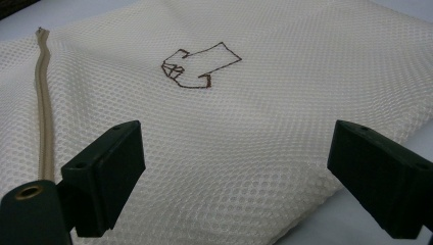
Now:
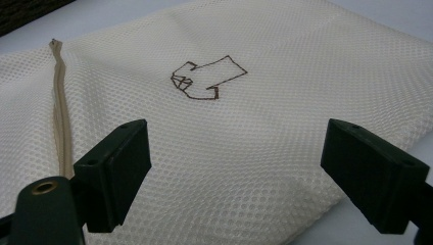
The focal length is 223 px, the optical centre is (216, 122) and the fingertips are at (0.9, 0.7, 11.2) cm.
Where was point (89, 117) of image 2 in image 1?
[73, 108]
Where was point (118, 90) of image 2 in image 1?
[105, 79]
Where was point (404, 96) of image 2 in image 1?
[407, 81]
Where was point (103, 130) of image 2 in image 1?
[88, 121]
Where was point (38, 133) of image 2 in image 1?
[21, 125]
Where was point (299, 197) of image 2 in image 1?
[292, 189]
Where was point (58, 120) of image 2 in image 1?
[40, 111]
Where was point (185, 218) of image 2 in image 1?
[171, 213]
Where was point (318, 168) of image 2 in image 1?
[312, 159]
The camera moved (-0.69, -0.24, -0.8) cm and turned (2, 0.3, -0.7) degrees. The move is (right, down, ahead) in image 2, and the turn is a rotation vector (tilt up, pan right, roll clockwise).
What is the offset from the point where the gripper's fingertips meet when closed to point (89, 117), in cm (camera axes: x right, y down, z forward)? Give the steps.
Same point in image 1: (73, 108)
Lens distortion: small
Without the rotation = (73, 108) rotated by (-2, -0.3, 0.7) degrees = (72, 114)
Shift in x = 72 - 89 = -17 px
Pixels from centre = 72 - 216 = -144 px
Depth = (focal length * move right - pixels from centre * move ahead) / shift = (223 * (-0.69) - (-144) * (-0.8)) / (-17) = (-153.87 - 115.2) / (-17) = -269.07 / (-17) = 15.8 cm
Right of the camera = (x - centre x) * depth / focal length = (89 - 216) * 15.8 / 223 = -9.0 cm
Down from the camera = (y - centre y) * depth / focal length = (117 - 122) * 15.8 / 223 = -0.4 cm
Offset = (right, down, depth) - fingertips = (-9.0, -0.4, 15.8) - (0.9, 0.7, 11.2) = (-9.9, -1.1, 4.6) cm
Between the fingers? no
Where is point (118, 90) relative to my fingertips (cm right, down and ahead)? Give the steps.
Same point in image 1: (105, 79)
Lens distortion: small, but the parallax is too slight for a reliable depth
Estimated depth ~ 18.3 cm
Right of the camera = (x - centre x) * depth / focal length = (118 - 216) * 18.3 / 223 = -8.0 cm
Down from the camera = (y - centre y) * depth / focal length = (90 - 122) * 18.3 / 223 = -2.6 cm
Offset = (right, down, depth) - fingertips = (-8.0, -2.6, 18.3) - (0.9, 0.7, 11.2) = (-8.9, -3.3, 7.1) cm
Between the fingers? no
